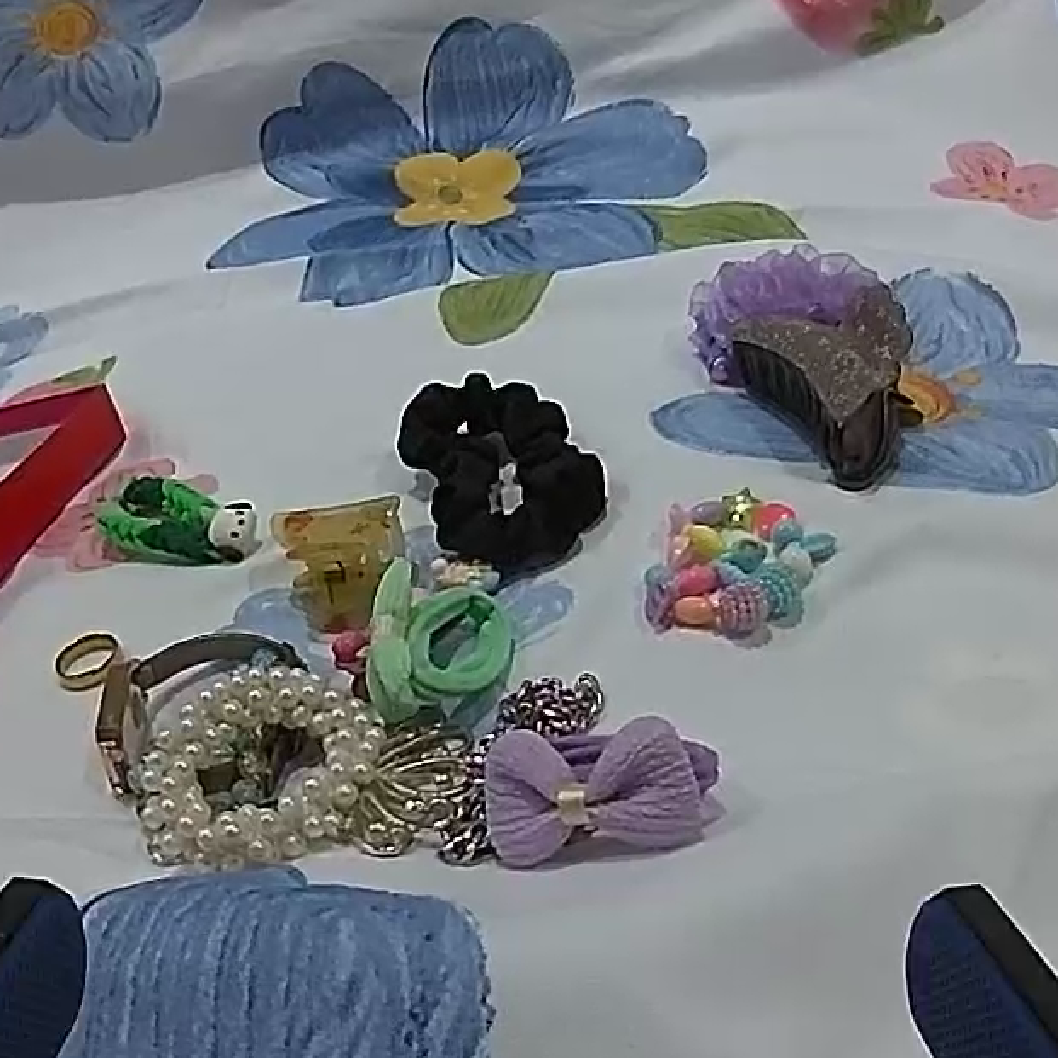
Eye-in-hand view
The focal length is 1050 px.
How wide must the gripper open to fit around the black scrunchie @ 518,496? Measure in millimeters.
50 mm
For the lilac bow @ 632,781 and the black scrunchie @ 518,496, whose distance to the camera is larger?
The black scrunchie
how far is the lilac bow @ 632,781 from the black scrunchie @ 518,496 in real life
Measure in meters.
0.141 m
